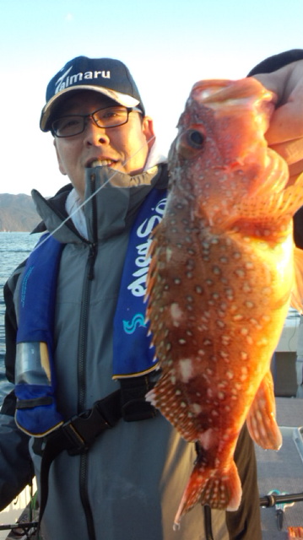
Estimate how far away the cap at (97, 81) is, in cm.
70.3
